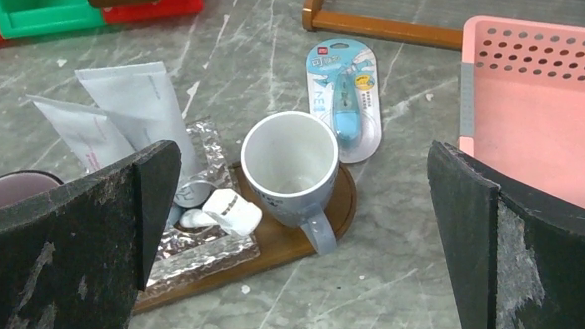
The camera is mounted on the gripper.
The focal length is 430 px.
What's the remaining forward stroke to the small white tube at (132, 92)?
83mm.

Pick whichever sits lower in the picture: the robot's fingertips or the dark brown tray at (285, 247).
The dark brown tray at (285, 247).

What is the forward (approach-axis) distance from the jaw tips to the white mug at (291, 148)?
109mm.

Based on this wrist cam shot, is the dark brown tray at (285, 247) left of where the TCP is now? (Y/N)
Y.

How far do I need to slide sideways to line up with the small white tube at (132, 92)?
Left by 103mm.

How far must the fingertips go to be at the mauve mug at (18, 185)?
262mm.

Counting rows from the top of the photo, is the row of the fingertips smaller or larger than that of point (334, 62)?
Larger.

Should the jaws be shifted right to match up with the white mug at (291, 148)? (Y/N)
N.

